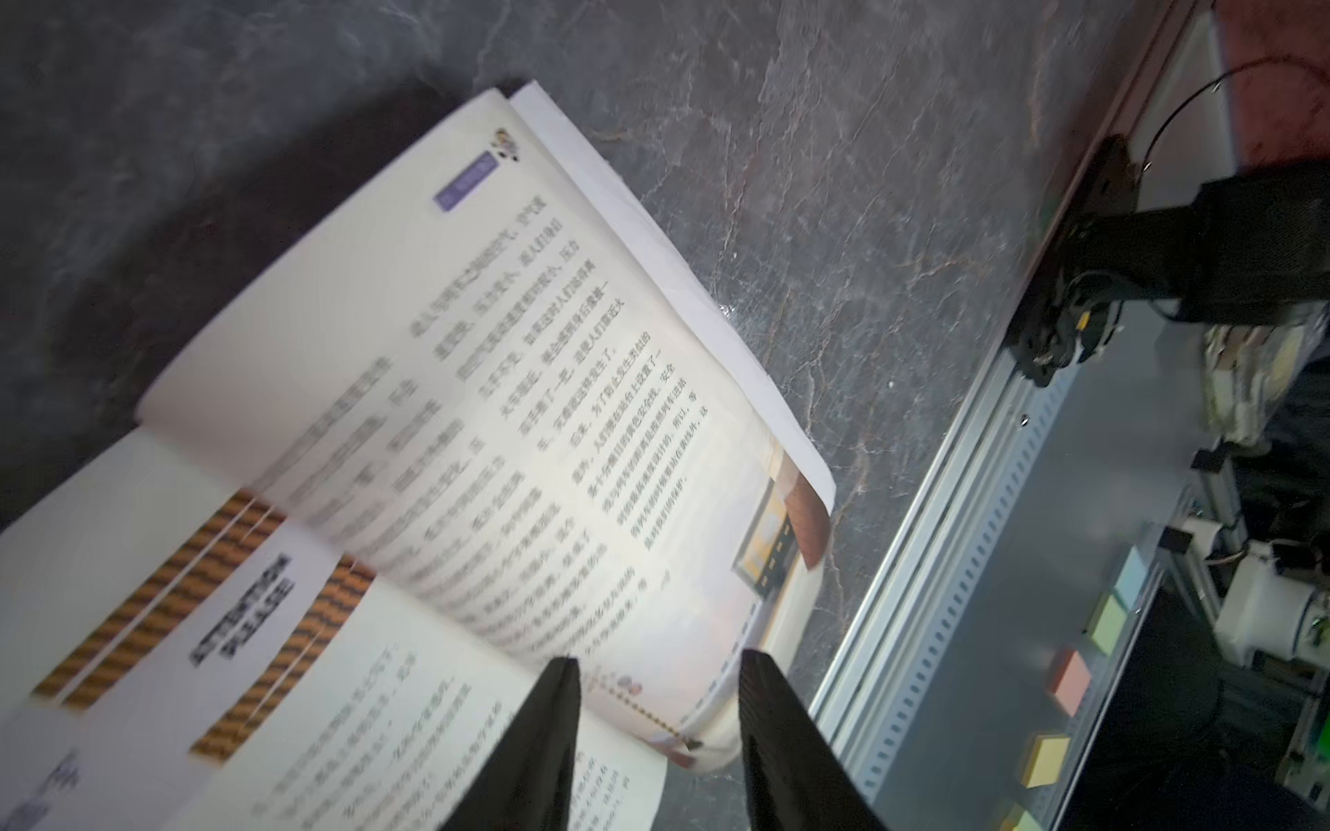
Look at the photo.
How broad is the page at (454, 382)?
About 0.138 metres.
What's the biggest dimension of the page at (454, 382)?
About 0.231 metres.
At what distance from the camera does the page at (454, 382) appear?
About 0.144 metres.
